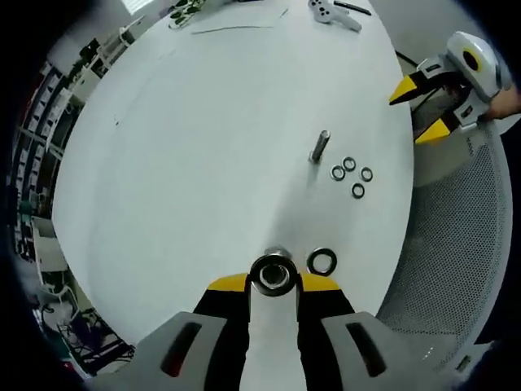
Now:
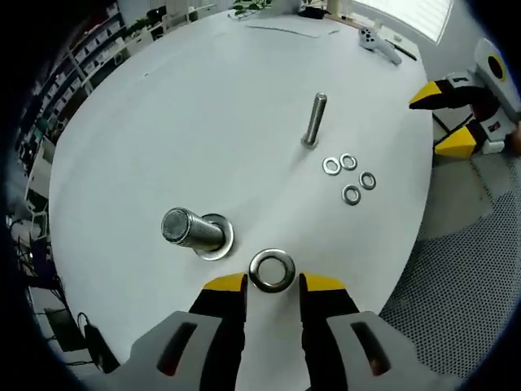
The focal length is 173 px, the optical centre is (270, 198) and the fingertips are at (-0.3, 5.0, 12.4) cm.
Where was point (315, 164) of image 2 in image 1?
[324, 175]
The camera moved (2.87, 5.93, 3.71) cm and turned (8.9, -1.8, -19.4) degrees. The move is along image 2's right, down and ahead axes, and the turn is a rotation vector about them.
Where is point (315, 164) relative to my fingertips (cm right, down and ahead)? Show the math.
Same point in image 1: (324, 175)
Lens distortion: small
Corrected for the turn = (324, 175) rotated by (-8.9, 1.8, 19.4) degrees = (330, 222)
Shift in y = 222 - 164 = 58 px
Pixels from centre = 222 - 198 = 24 px
Depth = (focal length * move down - pixels from centre * move ahead) / shift = (173 * 5.93 - 24 * 3.71) / 58 = (1025.89 - 89.04) / 58 = 936.85 / 58 = 16.2 cm
Right of the camera ~ 4.4 cm
Down from the camera ~ -3.2 cm
Offset = (right, down, depth) - fingertips = (4.4, -3.2, 16.2) - (-0.3, 5.0, 12.4) = (4.7, -8.2, 3.8) cm
Between the fingers? no
